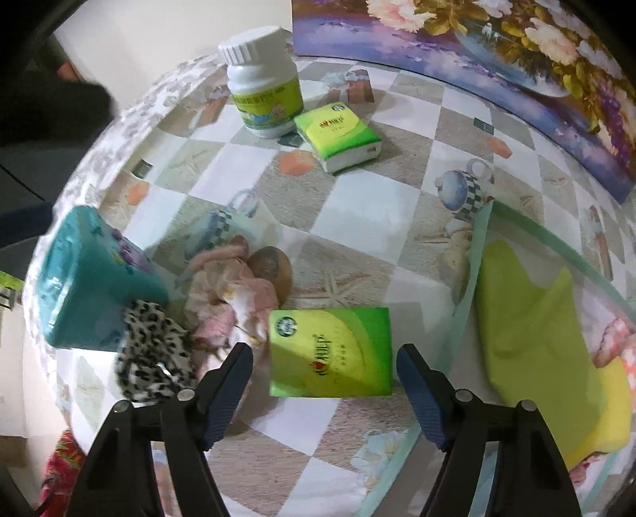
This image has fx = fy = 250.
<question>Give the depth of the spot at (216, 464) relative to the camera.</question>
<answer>The spot at (216, 464) sits about 12.2 centimetres away.</answer>
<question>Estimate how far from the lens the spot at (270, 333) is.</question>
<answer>It's 12.3 centimetres away.</answer>
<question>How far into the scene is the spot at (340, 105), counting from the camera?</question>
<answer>Depth: 17.1 centimetres.</answer>
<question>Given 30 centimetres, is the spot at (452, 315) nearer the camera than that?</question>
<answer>yes</answer>
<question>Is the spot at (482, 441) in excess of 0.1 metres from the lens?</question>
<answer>no</answer>
